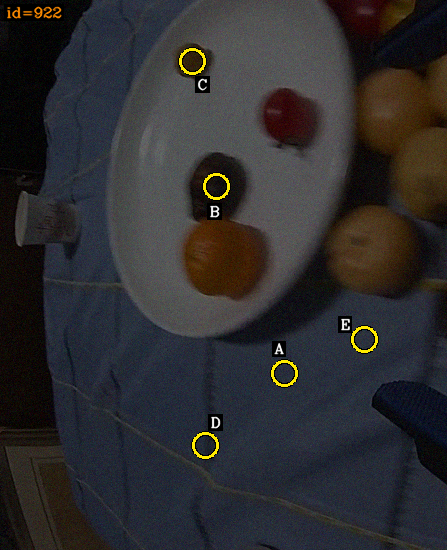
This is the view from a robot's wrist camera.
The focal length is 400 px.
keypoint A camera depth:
23.9 centimeters
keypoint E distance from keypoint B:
12.9 centimeters
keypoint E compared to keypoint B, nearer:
Keypoint E
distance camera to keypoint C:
28.5 centimeters
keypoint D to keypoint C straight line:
30.8 centimeters
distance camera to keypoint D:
30.2 centimeters
